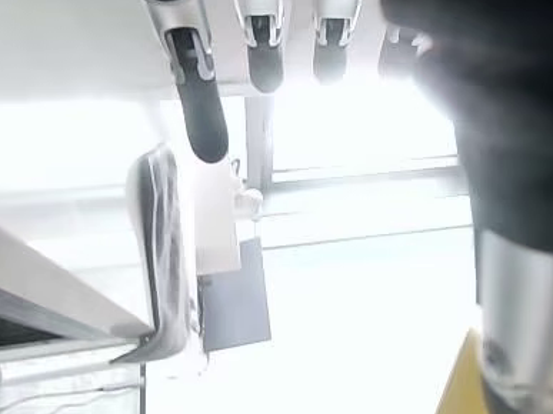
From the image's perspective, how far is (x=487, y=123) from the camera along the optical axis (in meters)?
0.055

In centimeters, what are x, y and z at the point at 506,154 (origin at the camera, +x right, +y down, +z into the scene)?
(3.0, -0.7, 5.6)

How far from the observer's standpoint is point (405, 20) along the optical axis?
0.060m

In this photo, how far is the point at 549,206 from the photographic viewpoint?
2.15 inches

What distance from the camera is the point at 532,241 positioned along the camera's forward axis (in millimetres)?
60

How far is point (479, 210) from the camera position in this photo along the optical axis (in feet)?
0.216

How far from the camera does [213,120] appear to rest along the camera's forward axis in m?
0.158

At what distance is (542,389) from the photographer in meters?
0.071

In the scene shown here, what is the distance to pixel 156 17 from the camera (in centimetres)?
13.1

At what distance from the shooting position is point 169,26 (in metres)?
0.133
